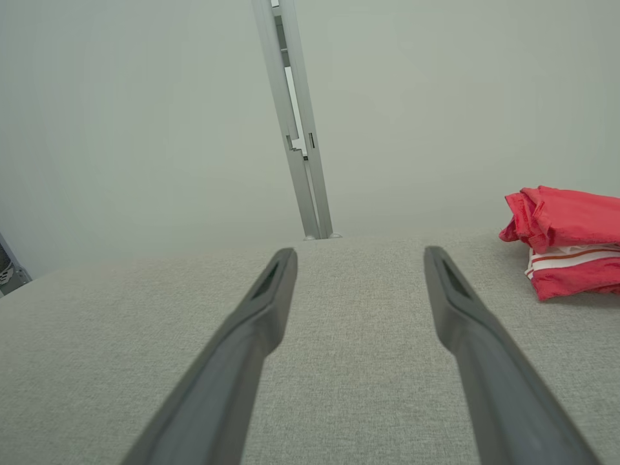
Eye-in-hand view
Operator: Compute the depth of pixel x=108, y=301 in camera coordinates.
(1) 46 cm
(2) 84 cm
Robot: (1) 46 cm
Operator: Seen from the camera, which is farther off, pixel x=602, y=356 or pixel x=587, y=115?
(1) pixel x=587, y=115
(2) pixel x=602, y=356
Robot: (1) pixel x=587, y=115
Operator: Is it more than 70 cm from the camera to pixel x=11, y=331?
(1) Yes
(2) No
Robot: (2) No
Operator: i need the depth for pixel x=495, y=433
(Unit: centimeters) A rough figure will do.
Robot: 6 cm
